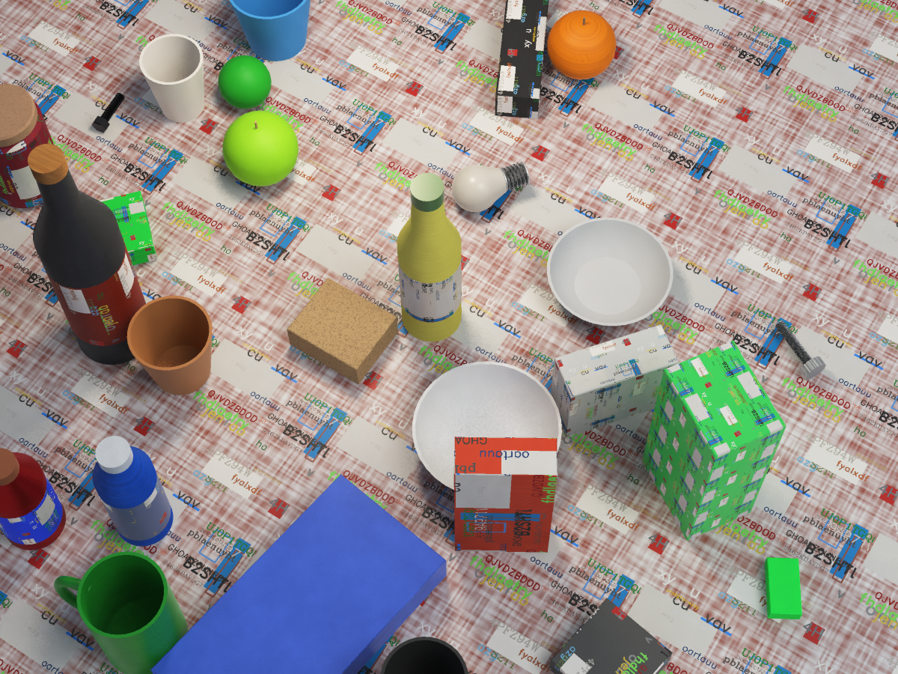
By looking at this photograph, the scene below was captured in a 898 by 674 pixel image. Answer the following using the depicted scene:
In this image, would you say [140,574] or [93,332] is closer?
[140,574]

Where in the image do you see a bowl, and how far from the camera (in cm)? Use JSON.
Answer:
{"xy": [610, 271], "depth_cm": 161.9}

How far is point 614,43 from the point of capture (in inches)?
67.21

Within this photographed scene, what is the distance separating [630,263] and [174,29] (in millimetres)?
581

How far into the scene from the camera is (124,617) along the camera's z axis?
1.449m

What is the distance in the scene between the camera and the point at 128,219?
1626mm

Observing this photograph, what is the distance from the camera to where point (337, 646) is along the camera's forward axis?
1.397 m

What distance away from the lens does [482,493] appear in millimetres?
1359

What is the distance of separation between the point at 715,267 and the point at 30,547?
727 millimetres

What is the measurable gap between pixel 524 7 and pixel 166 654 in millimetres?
797

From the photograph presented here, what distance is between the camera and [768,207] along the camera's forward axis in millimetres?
1659

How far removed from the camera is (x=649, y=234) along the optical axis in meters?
1.605

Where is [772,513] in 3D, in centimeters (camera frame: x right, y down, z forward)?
(30.4, 16.6, 149.7)

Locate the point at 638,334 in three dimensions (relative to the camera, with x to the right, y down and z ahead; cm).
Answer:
(17.7, -0.2, 148.8)

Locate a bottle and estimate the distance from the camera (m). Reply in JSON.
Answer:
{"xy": [131, 492], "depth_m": 1.389}

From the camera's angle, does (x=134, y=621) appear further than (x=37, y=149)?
Yes

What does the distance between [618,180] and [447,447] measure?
0.358 metres

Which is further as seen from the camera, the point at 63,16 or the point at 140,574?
the point at 63,16

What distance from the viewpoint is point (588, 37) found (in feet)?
5.528
